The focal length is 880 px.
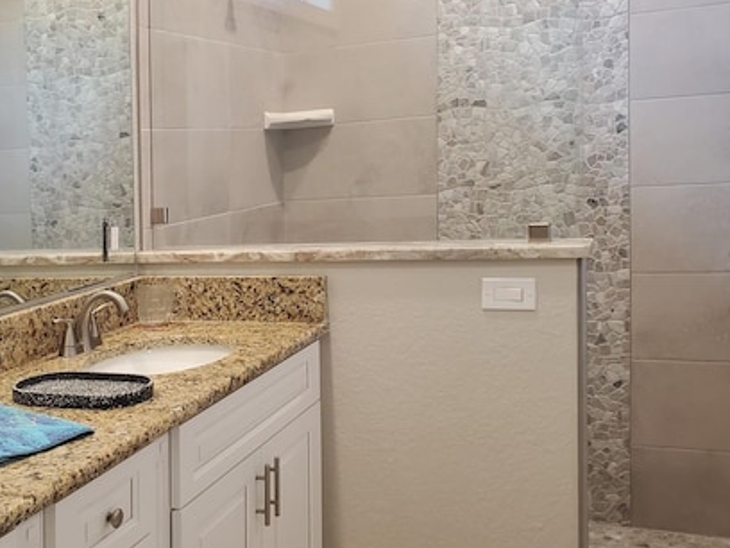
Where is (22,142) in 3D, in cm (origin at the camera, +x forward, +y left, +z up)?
(204, 82, 31)

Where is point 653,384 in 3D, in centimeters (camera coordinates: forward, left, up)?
(331, -104, -40)

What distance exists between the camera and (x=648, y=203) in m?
3.24

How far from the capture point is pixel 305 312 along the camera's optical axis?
93.7 inches

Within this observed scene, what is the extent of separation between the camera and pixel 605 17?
3.23 meters

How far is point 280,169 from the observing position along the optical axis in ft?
9.21

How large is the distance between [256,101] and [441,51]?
24.6 inches

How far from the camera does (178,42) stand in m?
2.67

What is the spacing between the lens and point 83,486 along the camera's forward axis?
49.1 inches

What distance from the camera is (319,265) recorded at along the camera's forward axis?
7.80 ft

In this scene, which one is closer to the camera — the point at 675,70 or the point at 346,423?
the point at 346,423

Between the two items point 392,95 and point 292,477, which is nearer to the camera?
point 292,477

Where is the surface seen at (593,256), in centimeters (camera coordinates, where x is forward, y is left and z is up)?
(328, -82, 6)

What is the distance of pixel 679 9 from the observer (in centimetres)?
317

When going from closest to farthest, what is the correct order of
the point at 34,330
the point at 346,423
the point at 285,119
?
1. the point at 34,330
2. the point at 346,423
3. the point at 285,119

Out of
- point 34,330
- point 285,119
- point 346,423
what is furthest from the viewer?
point 285,119

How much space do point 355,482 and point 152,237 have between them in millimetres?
928

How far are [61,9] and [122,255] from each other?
0.69m

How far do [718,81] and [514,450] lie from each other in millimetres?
1630

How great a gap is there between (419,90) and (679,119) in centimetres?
108

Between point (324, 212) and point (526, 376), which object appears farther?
point (324, 212)

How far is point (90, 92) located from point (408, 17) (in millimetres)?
978

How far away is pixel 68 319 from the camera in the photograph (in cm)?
211
